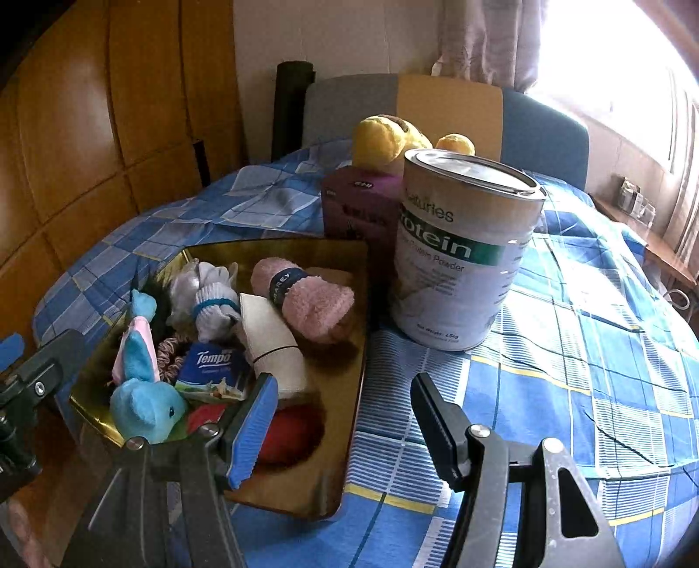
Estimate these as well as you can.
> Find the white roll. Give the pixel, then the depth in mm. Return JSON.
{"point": [273, 345], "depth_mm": 203}
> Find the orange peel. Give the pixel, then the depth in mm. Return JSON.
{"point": null, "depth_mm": null}
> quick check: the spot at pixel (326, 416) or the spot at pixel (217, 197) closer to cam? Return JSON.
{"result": "spot at pixel (326, 416)"}
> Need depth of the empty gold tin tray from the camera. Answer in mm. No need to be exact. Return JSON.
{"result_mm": null}
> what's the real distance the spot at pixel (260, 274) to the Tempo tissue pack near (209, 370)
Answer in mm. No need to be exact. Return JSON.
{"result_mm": 110}
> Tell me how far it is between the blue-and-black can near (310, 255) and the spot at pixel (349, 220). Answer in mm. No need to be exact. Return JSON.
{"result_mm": null}
